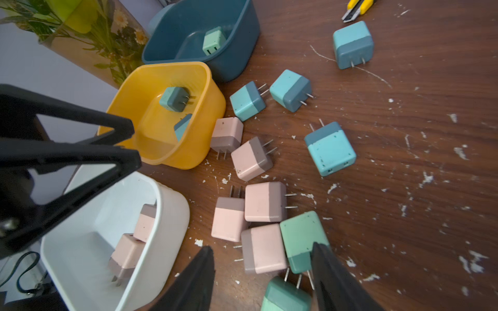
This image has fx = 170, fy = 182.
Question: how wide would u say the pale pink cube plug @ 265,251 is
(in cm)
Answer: 4.6 centimetres

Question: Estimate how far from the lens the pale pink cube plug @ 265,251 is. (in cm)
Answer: 18.5 centimetres

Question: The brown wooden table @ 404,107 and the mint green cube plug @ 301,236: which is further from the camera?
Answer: the brown wooden table

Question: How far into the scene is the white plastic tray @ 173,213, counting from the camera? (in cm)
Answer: 23.0 centimetres

